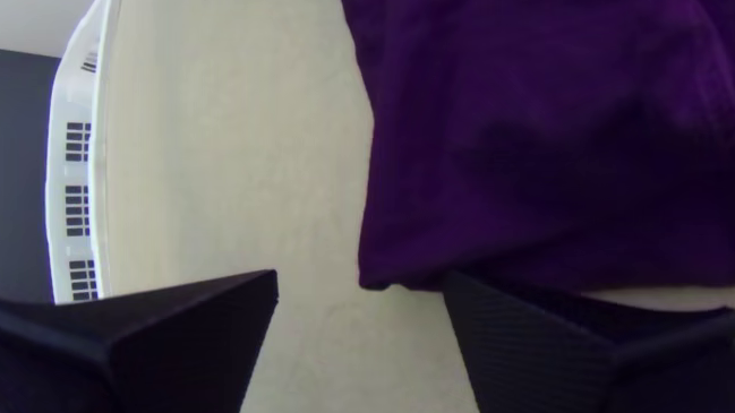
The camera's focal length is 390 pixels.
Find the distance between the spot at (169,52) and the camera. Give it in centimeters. 25.3 cm.
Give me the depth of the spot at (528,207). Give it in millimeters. 103 mm.
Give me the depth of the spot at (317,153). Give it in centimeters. 17.0 cm.
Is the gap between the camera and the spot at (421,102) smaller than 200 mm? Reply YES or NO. YES.
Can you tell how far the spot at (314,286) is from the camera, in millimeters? 174 mm.
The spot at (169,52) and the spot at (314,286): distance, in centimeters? 21.4 cm.
